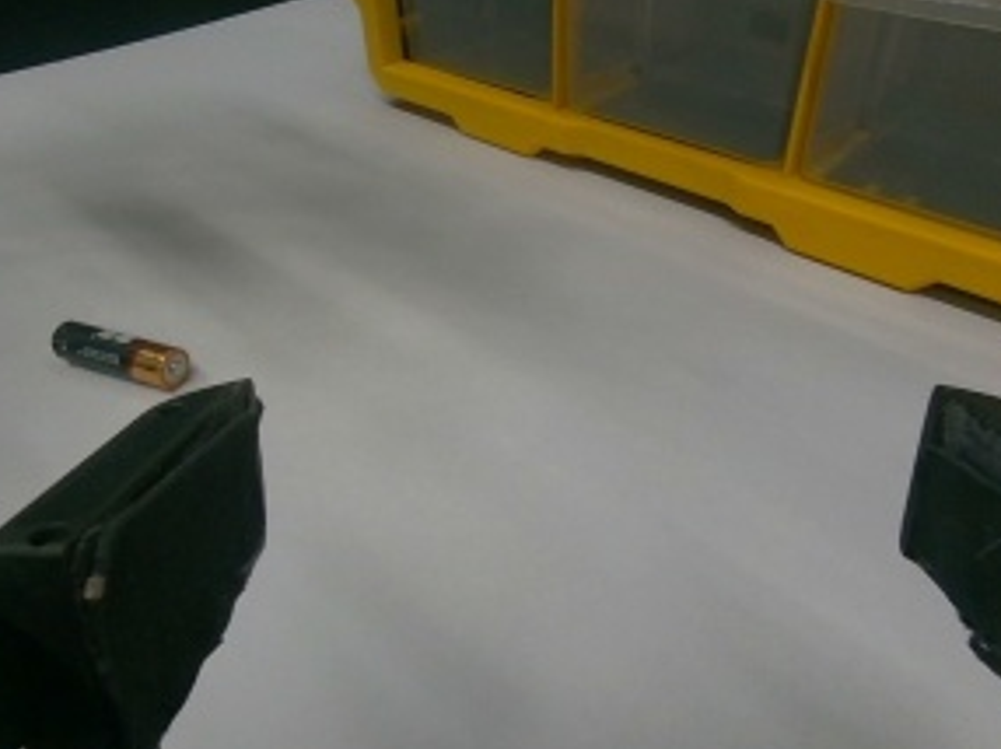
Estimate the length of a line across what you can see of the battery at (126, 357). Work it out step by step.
Real size ≈ 5.1 cm
Opposite edges: (52, 339), (192, 374)
Size in the image = √((192 − 52)² + (374 − 339)²) = 144 px
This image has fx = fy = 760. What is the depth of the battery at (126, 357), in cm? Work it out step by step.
Depth = focal length × real size / size in the image = 760 × 5.1 / 144 = 26.9 cm
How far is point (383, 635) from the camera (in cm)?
18.0
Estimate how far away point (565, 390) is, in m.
0.246
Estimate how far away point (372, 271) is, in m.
0.307
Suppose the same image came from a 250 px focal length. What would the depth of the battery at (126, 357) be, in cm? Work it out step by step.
Depth = focal length × real size / size in the image = 250 × 5.1 / 144 = 8.9 cm
